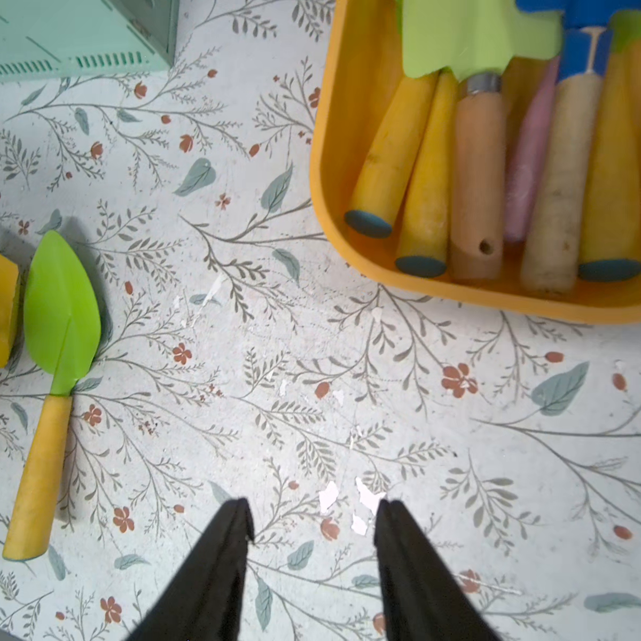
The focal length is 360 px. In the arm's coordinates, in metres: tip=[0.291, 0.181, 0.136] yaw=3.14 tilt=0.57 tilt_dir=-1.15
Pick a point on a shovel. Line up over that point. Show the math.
Shovel: pixel (62, 312)
Where the gripper would land: (371, 415)
Offset right in the picture ≈ -0.226 m
Offset up in the picture ≈ 0.060 m
Picture right, in the arm's axes = (cos(yaw), sin(yaw)) = (cos(3.14), sin(3.14)) = (-1.000, 0.002)
Picture up, in the arm's axes = (-sin(yaw), cos(yaw)) = (-0.002, -1.000)
Move = offset right × picture right + offset up × picture up = -0.226 × (-1.000, 0.002) + 0.060 × (-0.002, -1.000) = (0.226, -0.060) m
Goal = tip + move = (0.291, 0.181) + (0.226, -0.060) = (0.517, 0.121) m
Distance to move = √(0.226² + (-0.060)²) = 0.234 m
Already lined up (within 0.02 m)? 0.234 ≥ 0.02, so no
